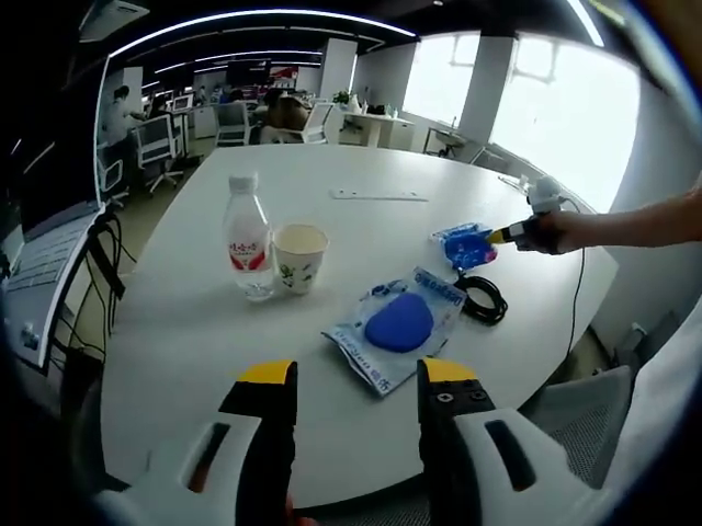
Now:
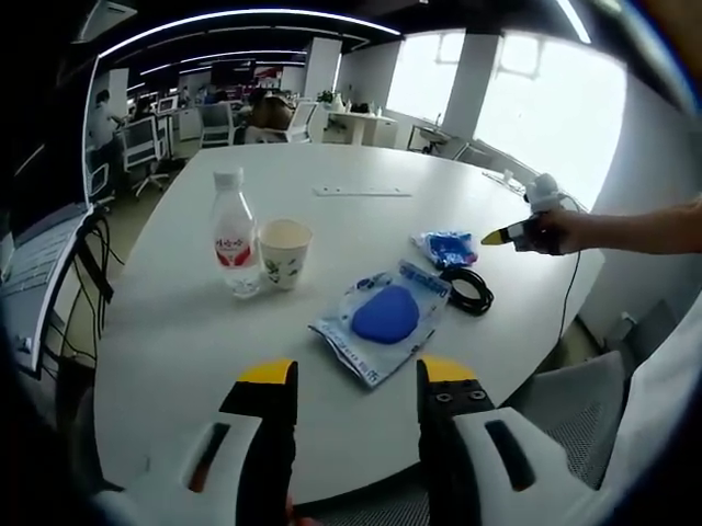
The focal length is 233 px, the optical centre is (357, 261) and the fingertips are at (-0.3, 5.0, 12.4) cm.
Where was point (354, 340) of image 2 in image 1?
[367, 347]
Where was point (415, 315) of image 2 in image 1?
[429, 323]
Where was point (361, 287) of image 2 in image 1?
[376, 294]
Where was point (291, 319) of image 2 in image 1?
[305, 324]
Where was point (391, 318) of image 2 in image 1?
[404, 326]
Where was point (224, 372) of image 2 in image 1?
[232, 374]
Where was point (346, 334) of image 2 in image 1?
[359, 342]
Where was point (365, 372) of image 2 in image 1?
[377, 380]
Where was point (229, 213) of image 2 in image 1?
[244, 217]
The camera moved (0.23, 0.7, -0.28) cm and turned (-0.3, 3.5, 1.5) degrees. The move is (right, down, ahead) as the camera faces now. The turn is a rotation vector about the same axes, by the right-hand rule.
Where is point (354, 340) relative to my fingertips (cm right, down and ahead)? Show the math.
Same point in image 1: (367, 347)
Lens distortion: small
With the camera's turn undone = (367, 347) rotated by (0.3, -3.5, -1.5) degrees = (355, 345)
Disparity in y = 345 - 340 = 5 px, too small to triangulate
Depth ~ 27.2 cm
Right of the camera ~ -0.4 cm
Down from the camera ~ 9.6 cm
From the fingertips = (right, down, depth) - fingertips = (-0.4, 9.6, 27.2) - (-0.3, 5.0, 12.4) = (-0.1, 4.6, 14.8) cm
Between the fingers? no
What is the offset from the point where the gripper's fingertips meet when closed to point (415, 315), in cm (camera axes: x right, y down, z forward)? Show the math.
Same point in image 1: (429, 323)
Lens distortion: small
With the camera's turn undone = (429, 323) rotated by (0.3, -3.5, -1.5) degrees = (415, 319)
Disparity in y = 319 - 315 = 4 px, too small to triangulate
Depth ~ 31.5 cm
Right of the camera ~ 8.1 cm
Down from the camera ~ 7.6 cm
From the fingertips = (right, down, depth) - fingertips = (8.1, 7.6, 31.5) - (-0.3, 5.0, 12.4) = (8.4, 2.6, 19.1) cm
Between the fingers? no
